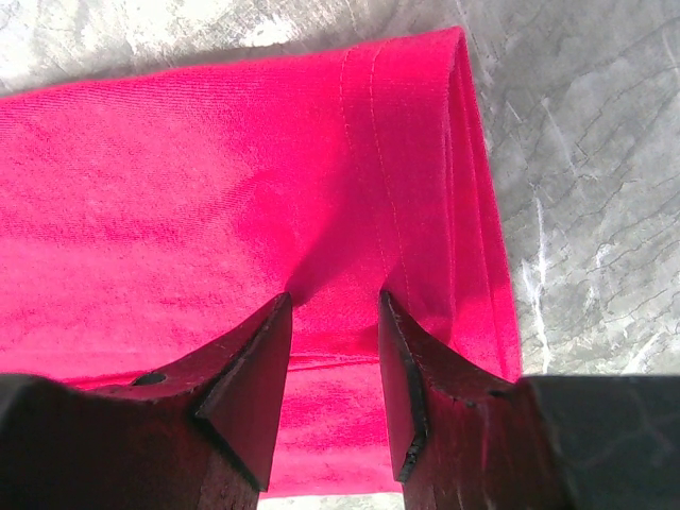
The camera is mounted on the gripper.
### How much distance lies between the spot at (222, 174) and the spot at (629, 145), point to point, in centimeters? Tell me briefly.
Between the spot at (222, 174) and the spot at (629, 145), the distance is 11.4cm.

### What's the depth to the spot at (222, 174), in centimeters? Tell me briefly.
The camera is separated from the spot at (222, 174) by 12.7cm.

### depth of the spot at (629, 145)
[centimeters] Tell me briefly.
The distance from the camera to the spot at (629, 145) is 10.9cm.

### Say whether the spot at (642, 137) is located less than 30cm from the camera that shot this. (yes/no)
yes

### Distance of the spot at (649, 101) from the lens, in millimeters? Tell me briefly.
In this image, the depth of the spot at (649, 101) is roughly 102mm.

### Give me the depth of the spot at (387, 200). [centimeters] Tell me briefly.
Along the camera's viewing axis, the spot at (387, 200) is 12.2cm out.

